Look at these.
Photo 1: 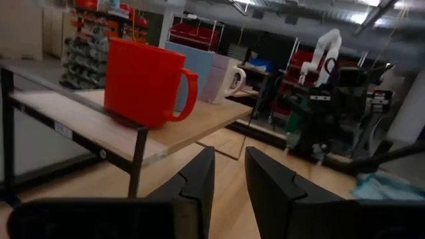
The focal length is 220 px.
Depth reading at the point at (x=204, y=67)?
351 millimeters
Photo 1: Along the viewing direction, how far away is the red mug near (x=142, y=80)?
223 millimeters
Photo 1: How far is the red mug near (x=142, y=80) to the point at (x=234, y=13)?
5227 millimeters
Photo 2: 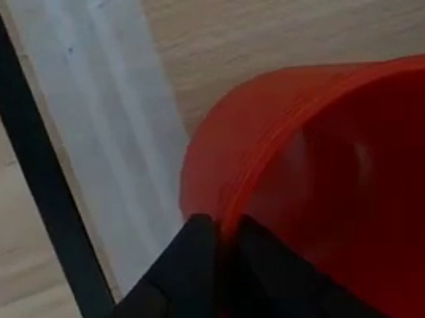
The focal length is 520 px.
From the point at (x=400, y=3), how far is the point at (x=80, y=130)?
123 millimeters
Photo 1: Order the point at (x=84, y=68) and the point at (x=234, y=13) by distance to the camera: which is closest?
The point at (x=84, y=68)
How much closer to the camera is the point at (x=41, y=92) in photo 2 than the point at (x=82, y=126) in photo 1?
43 millimeters
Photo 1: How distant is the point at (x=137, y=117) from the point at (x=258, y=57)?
4759 millimeters
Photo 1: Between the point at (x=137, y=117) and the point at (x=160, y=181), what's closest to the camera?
The point at (x=137, y=117)
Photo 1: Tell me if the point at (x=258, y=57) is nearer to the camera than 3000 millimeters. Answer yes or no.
No
